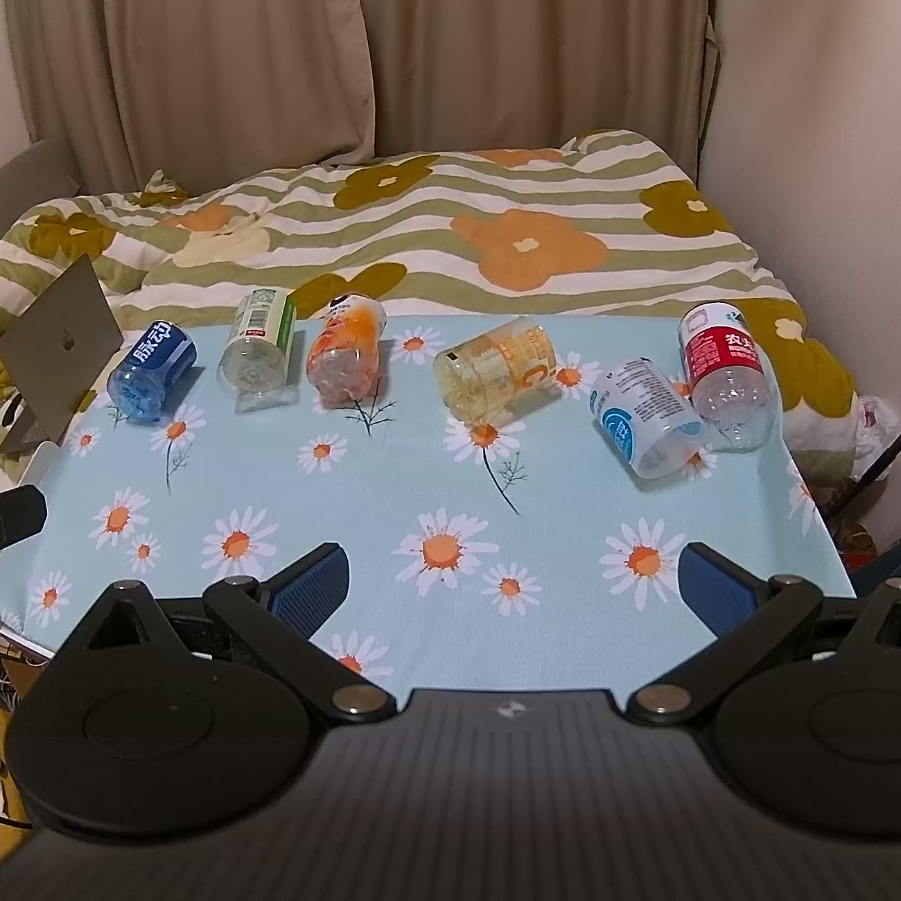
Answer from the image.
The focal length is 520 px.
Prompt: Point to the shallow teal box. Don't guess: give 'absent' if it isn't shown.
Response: absent

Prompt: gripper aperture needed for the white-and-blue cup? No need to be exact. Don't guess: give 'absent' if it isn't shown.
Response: The white-and-blue cup: about 59 mm.

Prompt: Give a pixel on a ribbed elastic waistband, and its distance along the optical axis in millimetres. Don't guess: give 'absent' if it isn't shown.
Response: absent

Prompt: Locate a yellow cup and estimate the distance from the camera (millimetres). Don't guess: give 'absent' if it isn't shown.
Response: <495, 371>, 376 mm

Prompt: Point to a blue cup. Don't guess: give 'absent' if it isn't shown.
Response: <154, 371>

